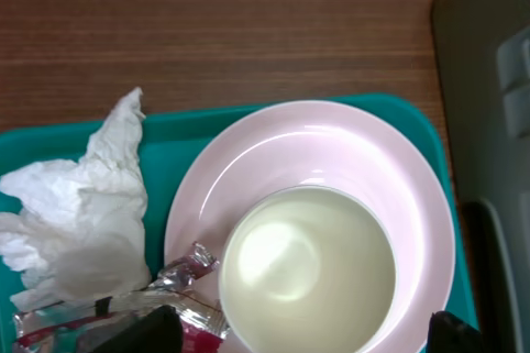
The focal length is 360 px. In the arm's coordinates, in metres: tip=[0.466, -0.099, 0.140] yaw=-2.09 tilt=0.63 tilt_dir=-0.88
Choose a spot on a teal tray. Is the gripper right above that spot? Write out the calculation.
Teal tray: pixel (178, 133)
Where the gripper would land: (249, 277)
Error right in the picture ≈ -0.048 m
Error up in the picture ≈ 0.089 m
Picture right, in the arm's axes = (cos(yaw), sin(yaw)) = (cos(-2.09), sin(-2.09)) = (-0.496, -0.868)
Picture up, in the arm's axes = (-sin(yaw), cos(yaw)) = (0.868, -0.496)
Move = error right × picture right + error up × picture up = -0.048 × (-0.496, -0.868) + 0.089 × (0.868, -0.496) = (0.101, -0.002) m
New position = tip + move = (0.466, -0.099) + (0.101, -0.002) = (0.567, -0.101) m
Distance to move = √(0.101² + (-0.002)²) = 0.101 m
Lined up (within 0.02 m)? 0.101 ≥ 0.02, so no
